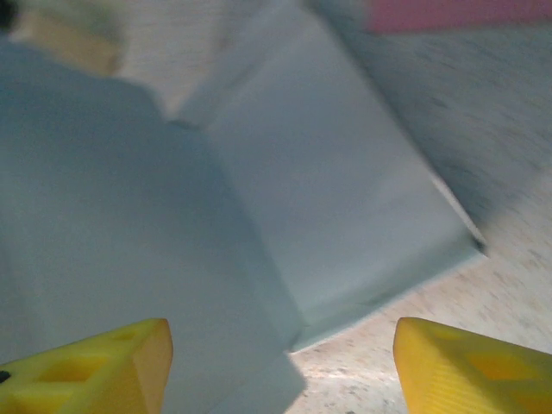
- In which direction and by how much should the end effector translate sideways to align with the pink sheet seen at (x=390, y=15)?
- right: 6.9 cm
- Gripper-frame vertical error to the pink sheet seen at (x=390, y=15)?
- up: 8.9 cm
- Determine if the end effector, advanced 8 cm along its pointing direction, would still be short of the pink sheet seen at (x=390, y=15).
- yep
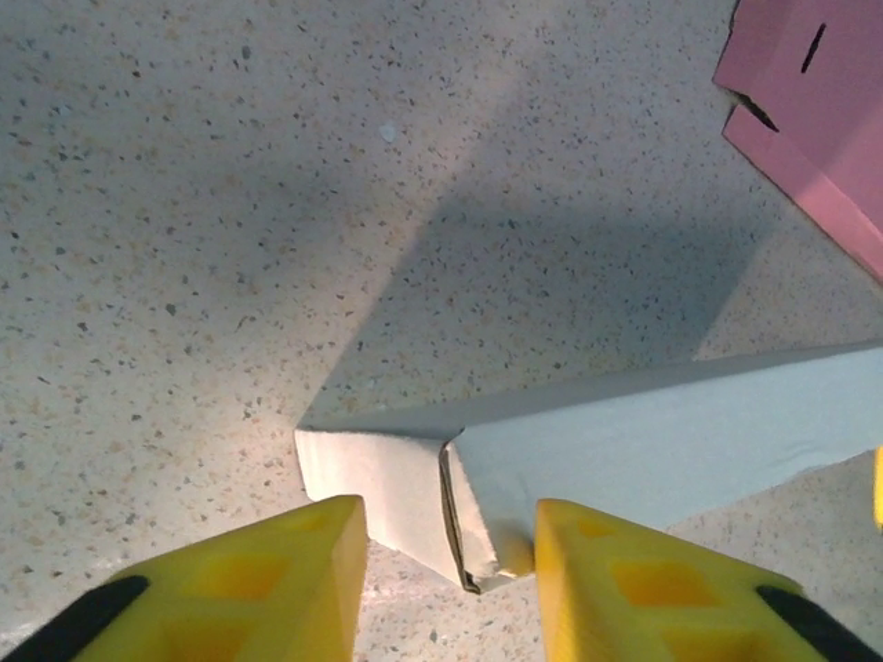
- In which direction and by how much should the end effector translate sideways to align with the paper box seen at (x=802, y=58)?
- right: 23.1 cm
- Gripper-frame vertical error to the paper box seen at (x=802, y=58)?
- up: 7.3 cm
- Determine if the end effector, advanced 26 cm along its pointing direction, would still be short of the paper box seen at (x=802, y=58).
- yep
